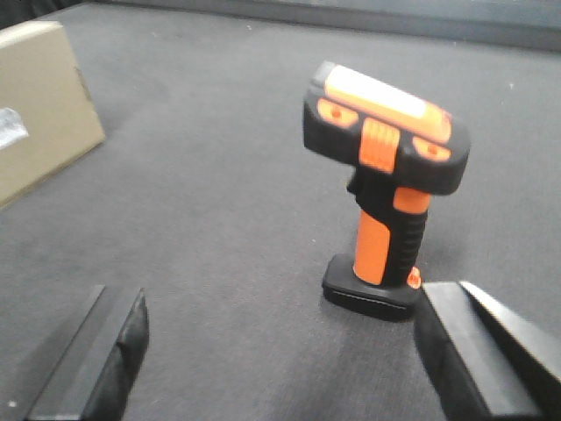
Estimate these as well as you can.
Operator: Work out how far the orange handle at [382, 245] is from the surface at [38, 73]. (Unit: m)
Robot: Estimated: 0.413m.
Operator: Work out how far the orange handle at [382, 245] is from the camera's viewpoint. (Unit: m)
Robot: Looks like 0.314m.
Operator: depth of the surface at [124, 293]
(Unit: m)
Robot: 0.103m.
